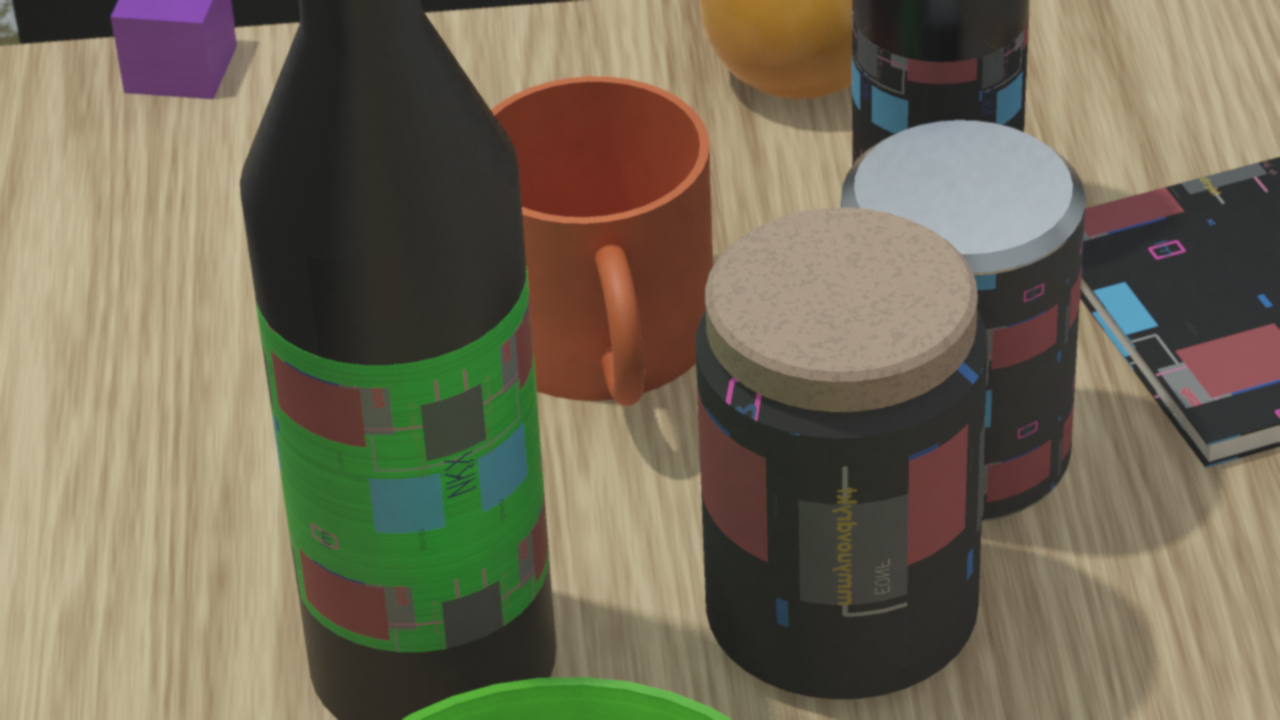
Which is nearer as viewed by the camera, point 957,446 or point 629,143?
point 957,446

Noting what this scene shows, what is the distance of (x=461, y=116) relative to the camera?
915mm

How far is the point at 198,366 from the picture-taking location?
116.9 centimetres

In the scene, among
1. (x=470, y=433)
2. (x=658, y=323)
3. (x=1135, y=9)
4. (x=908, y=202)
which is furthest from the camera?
(x=1135, y=9)

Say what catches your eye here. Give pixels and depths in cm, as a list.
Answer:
- cube [173, 46]: 127.2 cm

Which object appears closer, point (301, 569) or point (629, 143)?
point (301, 569)

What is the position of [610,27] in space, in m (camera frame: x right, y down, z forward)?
(-0.011, -0.126, 1.310)

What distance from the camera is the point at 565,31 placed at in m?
1.309

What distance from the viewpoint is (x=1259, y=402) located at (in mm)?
1118

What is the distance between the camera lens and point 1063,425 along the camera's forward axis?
1088 millimetres

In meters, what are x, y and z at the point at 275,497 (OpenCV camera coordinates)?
(-0.118, 0.044, 1.118)

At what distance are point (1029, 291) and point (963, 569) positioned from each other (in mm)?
86

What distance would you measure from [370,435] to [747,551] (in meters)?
0.124

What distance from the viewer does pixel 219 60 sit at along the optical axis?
50.73 inches

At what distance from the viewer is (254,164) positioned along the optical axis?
927mm

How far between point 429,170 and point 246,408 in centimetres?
26.3

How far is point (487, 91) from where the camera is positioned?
128.2cm

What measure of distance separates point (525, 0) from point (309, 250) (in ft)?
2.580
